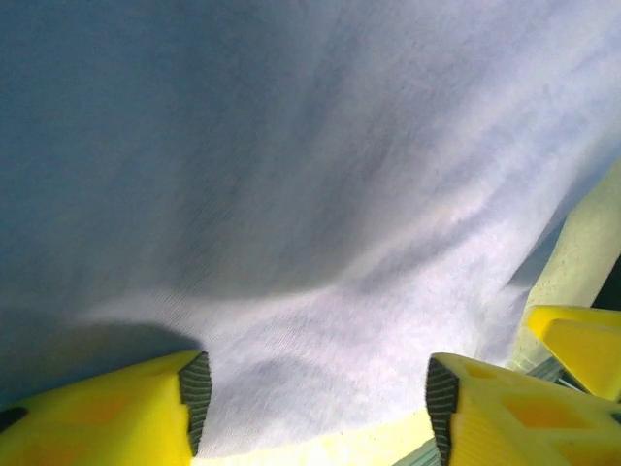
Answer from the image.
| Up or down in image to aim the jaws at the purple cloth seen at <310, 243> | up |
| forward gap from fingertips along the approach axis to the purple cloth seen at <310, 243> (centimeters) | 2.9 |
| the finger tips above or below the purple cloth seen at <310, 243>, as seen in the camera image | below |
